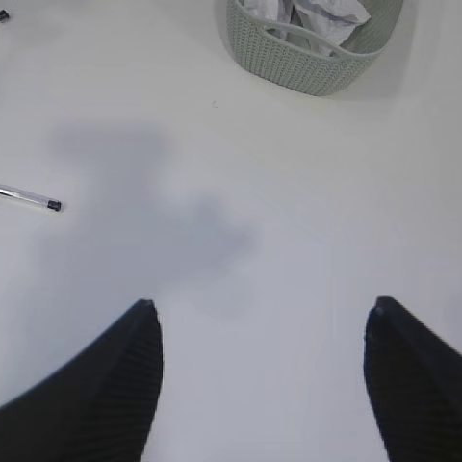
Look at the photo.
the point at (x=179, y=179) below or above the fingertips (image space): above
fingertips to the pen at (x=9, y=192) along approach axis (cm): 27.1
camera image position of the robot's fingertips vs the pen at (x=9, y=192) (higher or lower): lower
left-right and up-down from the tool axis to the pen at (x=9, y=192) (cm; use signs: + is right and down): -20.3, 7.4
